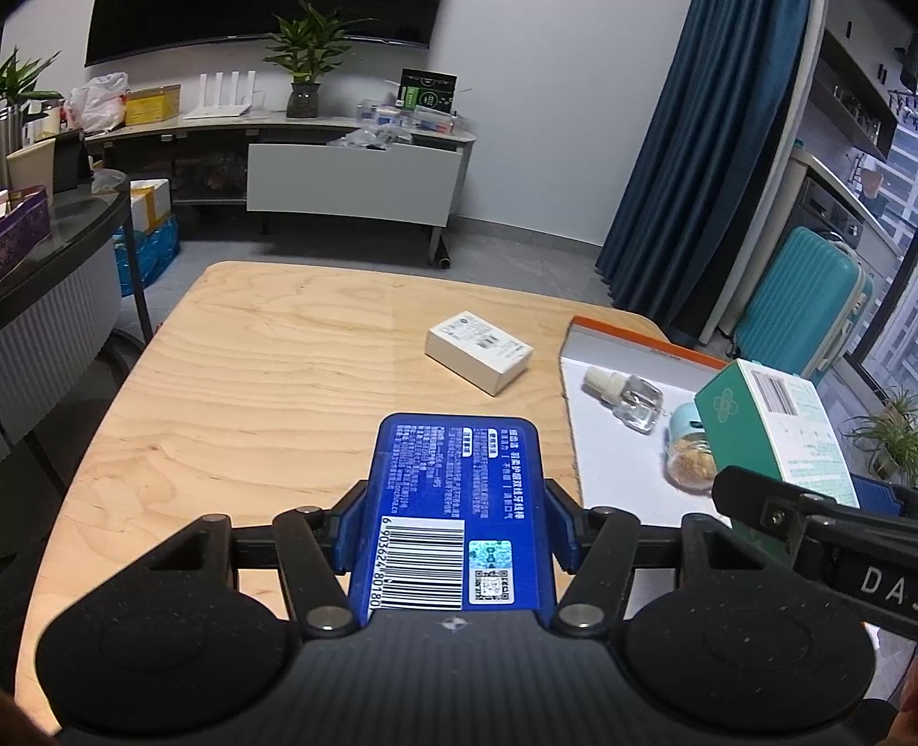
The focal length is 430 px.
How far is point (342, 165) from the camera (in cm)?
103.0
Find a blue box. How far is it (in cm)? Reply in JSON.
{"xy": [456, 505], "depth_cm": 13.0}
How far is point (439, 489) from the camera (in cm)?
13.4
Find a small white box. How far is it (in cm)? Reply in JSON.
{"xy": [479, 352], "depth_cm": 35.9}
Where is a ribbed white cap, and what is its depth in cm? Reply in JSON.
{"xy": [605, 384], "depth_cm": 37.3}
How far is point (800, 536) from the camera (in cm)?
8.8
